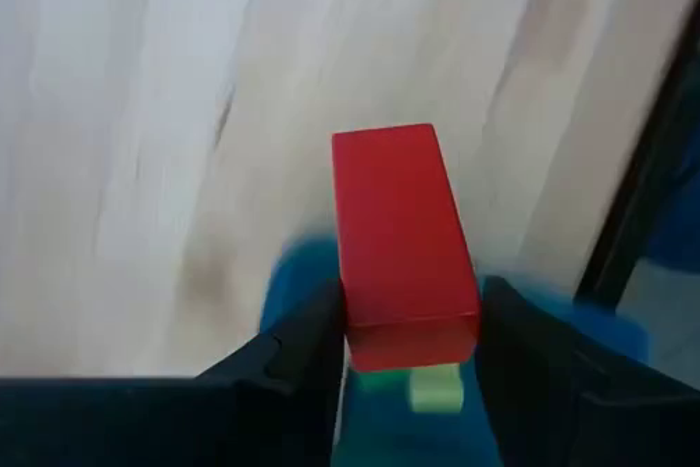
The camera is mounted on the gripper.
How wide is the red block seen at column 406, row 266, so I know how far to open the claw? Answer in inches.
Answer:
1.1
The red block seen at column 406, row 266: how long? Answer in inches.
Answer:
2.5
